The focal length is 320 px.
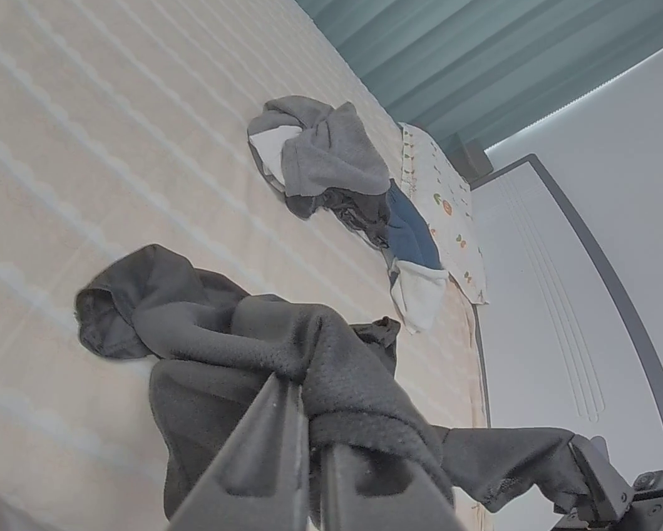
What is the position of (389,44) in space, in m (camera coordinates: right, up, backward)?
(0.296, 1.053, -1.330)

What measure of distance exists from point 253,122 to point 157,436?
44.5 centimetres

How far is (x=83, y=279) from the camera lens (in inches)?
9.08

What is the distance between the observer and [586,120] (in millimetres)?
1180

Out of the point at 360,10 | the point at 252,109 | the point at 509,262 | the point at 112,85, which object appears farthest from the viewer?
the point at 360,10

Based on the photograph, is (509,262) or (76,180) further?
(509,262)

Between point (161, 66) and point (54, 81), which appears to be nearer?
point (54, 81)

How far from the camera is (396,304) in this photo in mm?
646

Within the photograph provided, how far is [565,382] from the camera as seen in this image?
2.269ft

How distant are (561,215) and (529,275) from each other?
268mm

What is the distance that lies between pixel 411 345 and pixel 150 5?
780 millimetres

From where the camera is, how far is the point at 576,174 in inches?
41.75

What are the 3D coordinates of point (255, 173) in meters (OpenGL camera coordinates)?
(-0.112, 0.133, -0.454)

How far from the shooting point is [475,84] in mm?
1409

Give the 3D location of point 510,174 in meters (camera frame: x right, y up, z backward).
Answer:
(0.797, 0.375, -1.293)

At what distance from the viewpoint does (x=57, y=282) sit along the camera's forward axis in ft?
0.697

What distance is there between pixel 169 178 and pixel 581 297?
100.6cm

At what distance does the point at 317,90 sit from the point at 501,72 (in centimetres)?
117.1

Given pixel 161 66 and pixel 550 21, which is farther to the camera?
pixel 550 21

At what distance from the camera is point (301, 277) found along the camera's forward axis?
0.459m

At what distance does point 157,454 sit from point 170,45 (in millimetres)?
525

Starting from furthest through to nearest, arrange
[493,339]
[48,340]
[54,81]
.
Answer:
[493,339] → [54,81] → [48,340]

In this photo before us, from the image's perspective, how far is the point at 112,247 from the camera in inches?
10.21
